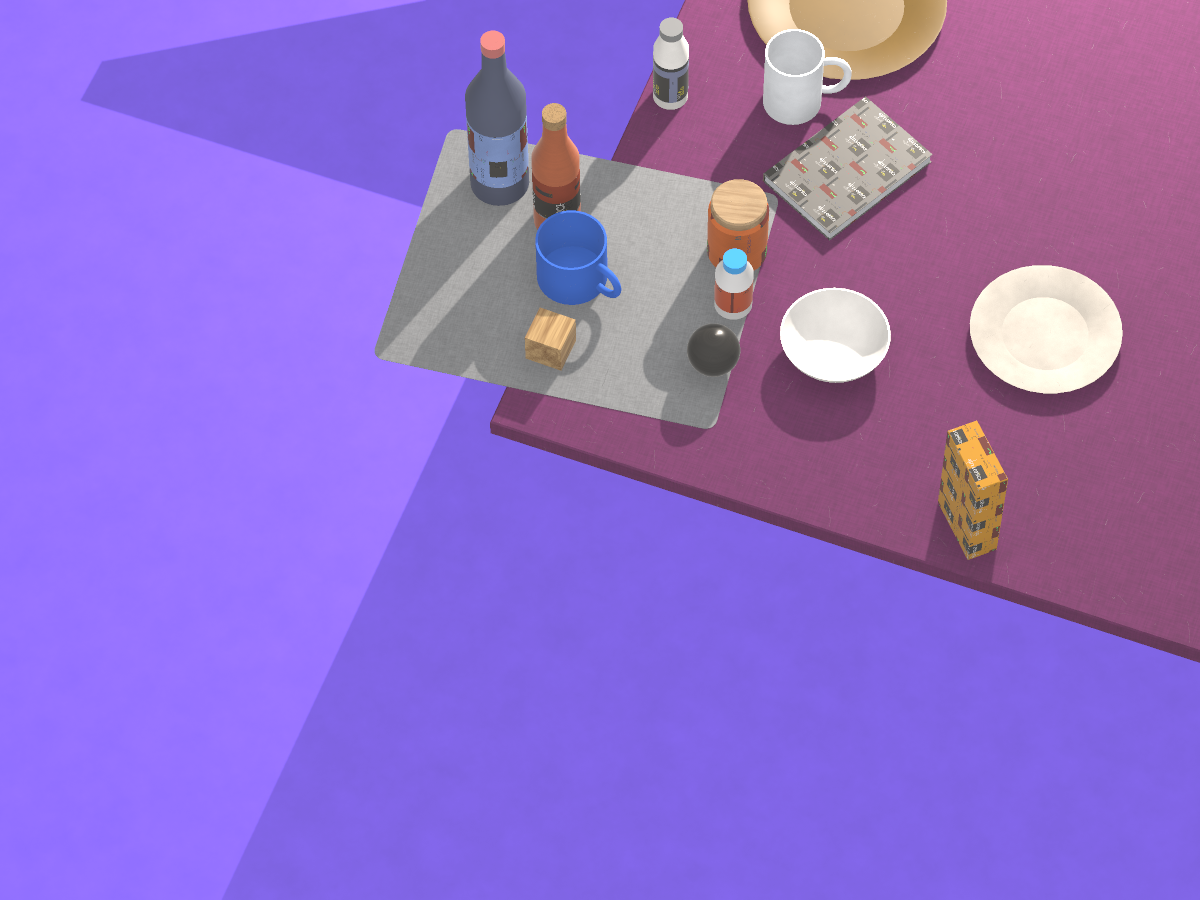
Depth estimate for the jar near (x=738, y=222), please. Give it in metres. Approx. 4.85m.
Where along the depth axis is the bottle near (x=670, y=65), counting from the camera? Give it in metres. Approx. 4.99m.
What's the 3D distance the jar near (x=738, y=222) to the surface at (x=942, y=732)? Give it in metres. Approx. 1.06m.
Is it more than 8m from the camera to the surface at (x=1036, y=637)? No.
